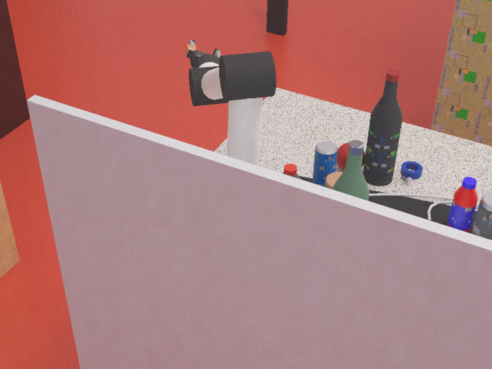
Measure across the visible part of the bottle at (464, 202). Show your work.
Real size ≈ 5.2 cm
Opposite edges: (453, 200), (476, 206)
Apparent size = √((476 - 453)² + (206 - 200)²) = 24 px
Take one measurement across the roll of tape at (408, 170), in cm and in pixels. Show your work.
Real size ≈ 5.4 cm
Opposite edges: (400, 170), (422, 170)
Apparent size = 422 - 400 = 22 px
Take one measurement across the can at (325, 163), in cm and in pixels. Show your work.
Real size ≈ 5.1 cm
Opposite edges: (313, 162), (335, 164)
Apparent size = √((335 - 313)² + (164 - 162)²) = 22 px
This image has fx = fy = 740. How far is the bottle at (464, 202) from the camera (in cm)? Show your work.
Depth = focal length · real size / apparent size = 740 · 5.2 / 24 = 160.3 cm
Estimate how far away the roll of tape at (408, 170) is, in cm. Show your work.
Depth = focal length · real size / apparent size = 740 · 5.4 / 22 = 181.6 cm
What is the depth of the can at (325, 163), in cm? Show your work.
Depth = focal length · real size / apparent size = 740 · 5.1 / 22 = 171.5 cm
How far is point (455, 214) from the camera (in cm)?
168.5
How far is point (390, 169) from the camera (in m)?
1.828
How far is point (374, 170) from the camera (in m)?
1.827
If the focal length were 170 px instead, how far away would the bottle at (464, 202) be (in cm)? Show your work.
Depth = focal length · real size / apparent size = 170 · 5.2 / 24 = 36.8 cm
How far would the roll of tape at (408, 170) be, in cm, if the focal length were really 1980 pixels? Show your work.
Depth = focal length · real size / apparent size = 1980 · 5.4 / 22 = 486.0 cm
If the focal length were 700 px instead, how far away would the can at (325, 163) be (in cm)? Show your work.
Depth = focal length · real size / apparent size = 700 · 5.1 / 22 = 162.3 cm
